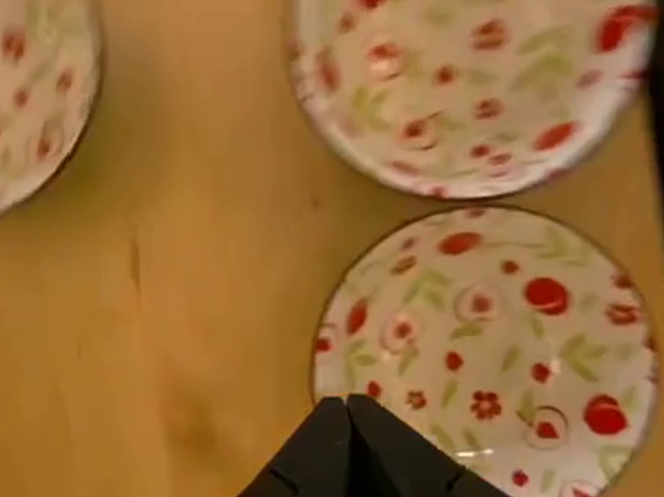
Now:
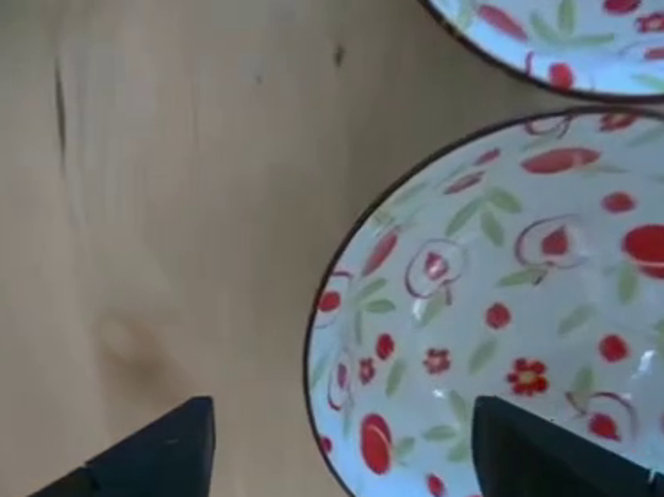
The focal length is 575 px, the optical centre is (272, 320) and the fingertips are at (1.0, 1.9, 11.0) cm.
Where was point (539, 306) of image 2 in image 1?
[482, 351]
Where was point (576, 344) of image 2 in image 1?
[515, 374]
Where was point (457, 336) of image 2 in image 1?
[428, 380]
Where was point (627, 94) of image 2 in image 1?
[478, 196]
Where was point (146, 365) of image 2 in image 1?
[202, 439]
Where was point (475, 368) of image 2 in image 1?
[446, 403]
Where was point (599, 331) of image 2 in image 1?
[528, 362]
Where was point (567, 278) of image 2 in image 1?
[496, 327]
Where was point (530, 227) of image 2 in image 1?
[460, 294]
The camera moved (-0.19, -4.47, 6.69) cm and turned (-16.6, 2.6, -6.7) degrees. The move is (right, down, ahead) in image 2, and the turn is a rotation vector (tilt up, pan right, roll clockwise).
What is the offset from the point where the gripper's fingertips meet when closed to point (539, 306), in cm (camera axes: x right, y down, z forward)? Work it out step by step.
In image 1: (482, 351)
Lens distortion: small
Without the rotation = (482, 351) rotated by (16.6, -2.6, 6.7) degrees = (462, 206)
Parallax in y = 206 - 306 = -100 px
Pixels from centre = 206 - 320 = -114 px
Depth = (focal length × move down - pixels from centre × move ahead) / parallax = (575 × (-4.47) - (-114) × 6.69) / (-100) = (-2570.25 - (-762.66)) / (-100) = -1807.59 / (-100) = 18.1 cm
Right of the camera = (x - centre x) × depth / focal length = (539 - 272) × 18.1 / 575 = 8.4 cm
Down from the camera = (y - centre y) × depth / focal length = (306 - 320) × 18.1 / 575 = -0.4 cm
From the fingertips = (right, down, depth) - fingertips = (8.4, -0.4, 18.1) - (1.0, 1.9, 11.0) = (7.4, -2.3, 7.1) cm
Would the fingertips close on that exact spot? no
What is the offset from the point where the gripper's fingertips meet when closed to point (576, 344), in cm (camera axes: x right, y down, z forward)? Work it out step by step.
In image 1: (515, 374)
Lens distortion: small
Without the rotation = (515, 374) rotated by (16.6, -2.6, 6.7) degrees = (488, 233)
Parallax in y = 233 - 344 = -111 px
Pixels from centre = 233 - 320 = -87 px
Depth = (focal length × move down - pixels from centre × move ahead) / parallax = (575 × (-4.47) - (-87) × 6.69) / (-111) = (-2570.25 - (-582.03)) / (-111) = -1988.22 / (-111) = 17.9 cm
Right of the camera = (x - centre x) × depth / focal length = (576 - 272) × 17.9 / 575 = 9.5 cm
Down from the camera = (y - centre y) × depth / focal length = (344 - 320) × 17.9 / 575 = 0.7 cm
From the fingertips = (right, down, depth) - fingertips = (9.5, 0.7, 17.9) - (1.0, 1.9, 11.0) = (8.5, -1.2, 6.9) cm
Would the fingertips close on that exact spot? no
